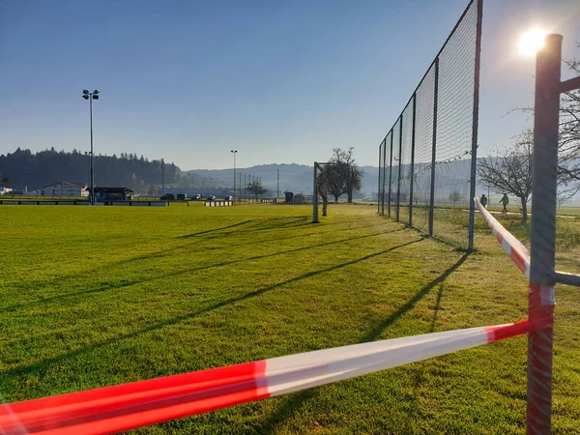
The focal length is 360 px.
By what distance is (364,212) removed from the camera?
33.6m

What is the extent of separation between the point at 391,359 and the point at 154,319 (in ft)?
11.2

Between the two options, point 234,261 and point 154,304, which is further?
point 234,261

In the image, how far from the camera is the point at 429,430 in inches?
86.4

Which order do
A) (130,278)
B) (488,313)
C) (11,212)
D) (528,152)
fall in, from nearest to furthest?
1. (488,313)
2. (130,278)
3. (528,152)
4. (11,212)

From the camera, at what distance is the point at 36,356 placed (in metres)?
3.16

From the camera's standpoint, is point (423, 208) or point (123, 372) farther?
point (423, 208)

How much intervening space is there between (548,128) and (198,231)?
13428mm

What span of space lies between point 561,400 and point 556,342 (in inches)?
45.7

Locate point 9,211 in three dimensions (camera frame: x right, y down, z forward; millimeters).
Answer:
(-20484, -458, 26156)

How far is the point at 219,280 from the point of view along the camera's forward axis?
589cm

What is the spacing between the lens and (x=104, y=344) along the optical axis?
3412 millimetres

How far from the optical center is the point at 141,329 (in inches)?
149

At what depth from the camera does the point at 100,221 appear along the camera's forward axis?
1777 cm

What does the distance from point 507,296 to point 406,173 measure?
45.0 ft

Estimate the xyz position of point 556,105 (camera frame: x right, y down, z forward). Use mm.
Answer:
(968, -406, 1303)

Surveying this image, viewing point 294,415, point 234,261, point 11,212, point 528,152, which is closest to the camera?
point 294,415

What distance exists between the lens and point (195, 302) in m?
4.72

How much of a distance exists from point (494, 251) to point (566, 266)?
1896 millimetres

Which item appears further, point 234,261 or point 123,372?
point 234,261

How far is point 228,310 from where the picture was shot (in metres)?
4.36

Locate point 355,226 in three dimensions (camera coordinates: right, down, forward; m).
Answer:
(3.08, 0.43, 16.95)

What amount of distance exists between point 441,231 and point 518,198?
10368mm
